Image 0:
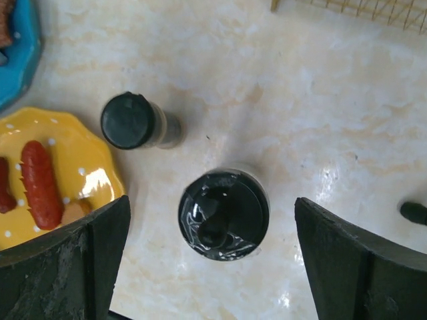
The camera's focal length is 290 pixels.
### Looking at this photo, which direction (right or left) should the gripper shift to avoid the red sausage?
right

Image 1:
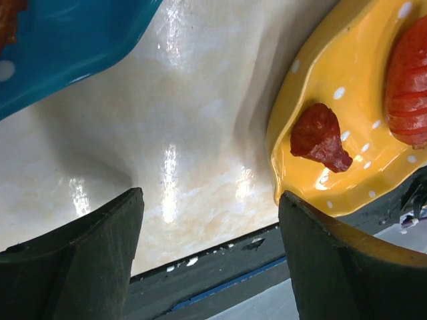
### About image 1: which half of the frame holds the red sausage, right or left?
right

